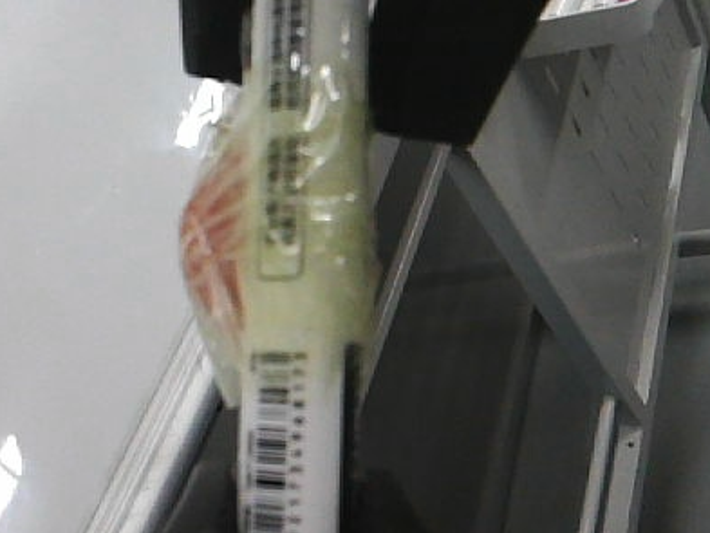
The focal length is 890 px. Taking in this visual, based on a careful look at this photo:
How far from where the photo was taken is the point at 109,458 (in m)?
0.255

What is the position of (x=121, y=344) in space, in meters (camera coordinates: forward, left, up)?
(0.271, 0.072, -0.024)

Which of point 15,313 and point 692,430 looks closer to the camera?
point 15,313

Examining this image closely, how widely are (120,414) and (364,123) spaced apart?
7.04 inches

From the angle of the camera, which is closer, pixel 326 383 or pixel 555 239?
pixel 326 383

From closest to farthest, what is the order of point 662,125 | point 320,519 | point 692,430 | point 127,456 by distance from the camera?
point 320,519, point 127,456, point 662,125, point 692,430

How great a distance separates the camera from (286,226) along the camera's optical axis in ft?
0.343

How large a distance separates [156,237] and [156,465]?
0.252 feet

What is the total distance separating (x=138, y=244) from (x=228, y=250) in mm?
188

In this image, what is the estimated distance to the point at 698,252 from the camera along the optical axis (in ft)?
4.049

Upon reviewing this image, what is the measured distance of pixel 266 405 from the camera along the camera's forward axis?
10.2 centimetres

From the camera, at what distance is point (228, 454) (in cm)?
27.5

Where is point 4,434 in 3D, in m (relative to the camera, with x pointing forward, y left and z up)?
(0.245, 0.099, -0.047)

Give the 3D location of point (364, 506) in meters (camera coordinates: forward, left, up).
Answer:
(0.100, -0.001, -0.027)

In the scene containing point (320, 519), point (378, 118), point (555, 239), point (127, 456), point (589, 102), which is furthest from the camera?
point (589, 102)

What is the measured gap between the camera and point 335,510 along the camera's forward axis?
0.102 meters

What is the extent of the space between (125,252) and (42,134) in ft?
0.159

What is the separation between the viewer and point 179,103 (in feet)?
1.043

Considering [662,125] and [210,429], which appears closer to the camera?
[210,429]

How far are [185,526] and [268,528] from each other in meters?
0.010

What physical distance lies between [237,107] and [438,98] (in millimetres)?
29

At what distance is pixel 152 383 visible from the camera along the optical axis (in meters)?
0.270

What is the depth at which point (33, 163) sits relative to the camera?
0.284m
